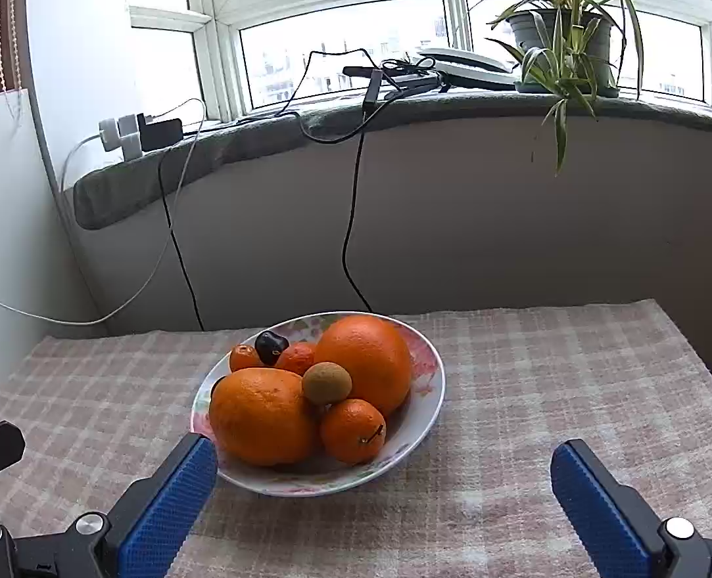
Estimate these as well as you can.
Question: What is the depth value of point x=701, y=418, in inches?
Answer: 7.8 inches

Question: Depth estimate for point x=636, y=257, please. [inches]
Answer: 17.4 inches

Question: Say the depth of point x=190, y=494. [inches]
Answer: 3.5 inches

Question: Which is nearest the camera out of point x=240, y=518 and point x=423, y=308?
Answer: point x=240, y=518

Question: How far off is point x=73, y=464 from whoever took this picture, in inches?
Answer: 10.5 inches

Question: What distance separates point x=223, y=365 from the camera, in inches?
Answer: 12.1 inches

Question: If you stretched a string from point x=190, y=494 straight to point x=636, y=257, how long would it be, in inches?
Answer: 21.7 inches

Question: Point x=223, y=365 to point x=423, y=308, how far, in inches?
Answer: 11.4 inches

